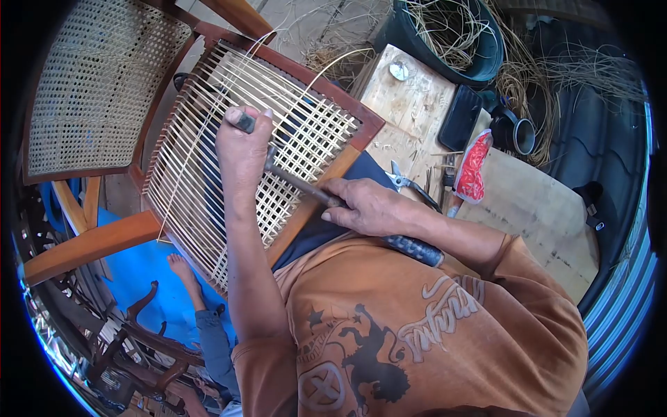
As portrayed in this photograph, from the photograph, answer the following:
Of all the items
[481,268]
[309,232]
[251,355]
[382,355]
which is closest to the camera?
[382,355]

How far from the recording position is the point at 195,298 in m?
0.727

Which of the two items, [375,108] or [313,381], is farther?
[375,108]

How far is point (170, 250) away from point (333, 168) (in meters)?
0.854

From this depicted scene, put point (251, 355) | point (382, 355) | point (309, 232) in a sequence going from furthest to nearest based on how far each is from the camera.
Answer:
point (309, 232) > point (251, 355) > point (382, 355)

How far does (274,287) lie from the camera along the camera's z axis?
10.63 inches

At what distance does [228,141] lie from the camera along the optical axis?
218mm

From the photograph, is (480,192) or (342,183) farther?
(480,192)

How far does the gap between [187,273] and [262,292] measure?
814mm

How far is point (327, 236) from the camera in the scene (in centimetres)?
37.2

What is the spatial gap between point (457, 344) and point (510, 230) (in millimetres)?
336

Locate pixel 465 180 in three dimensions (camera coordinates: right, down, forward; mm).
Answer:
(299, -51, 439)

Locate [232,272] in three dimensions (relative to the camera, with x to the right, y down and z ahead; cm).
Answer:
(-13.7, 9.0, 24.1)

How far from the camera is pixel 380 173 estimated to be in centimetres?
38.7

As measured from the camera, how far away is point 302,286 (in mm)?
315

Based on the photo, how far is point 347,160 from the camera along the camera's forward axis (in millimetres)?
324

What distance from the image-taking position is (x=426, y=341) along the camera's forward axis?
0.154 metres

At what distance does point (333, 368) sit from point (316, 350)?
41 millimetres

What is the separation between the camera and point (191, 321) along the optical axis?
90.1cm

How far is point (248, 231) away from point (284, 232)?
0.390ft

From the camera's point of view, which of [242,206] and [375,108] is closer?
[242,206]

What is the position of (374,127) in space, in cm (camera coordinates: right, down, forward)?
(5.6, -11.4, 30.9)

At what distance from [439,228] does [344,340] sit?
0.563 feet
